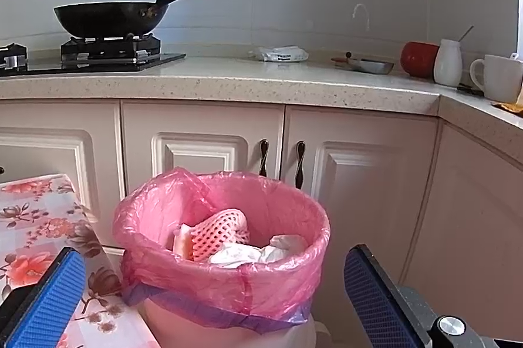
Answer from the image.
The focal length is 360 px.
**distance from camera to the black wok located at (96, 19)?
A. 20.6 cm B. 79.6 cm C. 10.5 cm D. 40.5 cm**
B

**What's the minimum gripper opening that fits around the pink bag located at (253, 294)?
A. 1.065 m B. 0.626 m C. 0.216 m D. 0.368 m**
C

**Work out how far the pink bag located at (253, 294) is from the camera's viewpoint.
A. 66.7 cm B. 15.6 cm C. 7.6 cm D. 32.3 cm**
D

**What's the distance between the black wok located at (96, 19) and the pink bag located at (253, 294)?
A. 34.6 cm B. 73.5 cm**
B

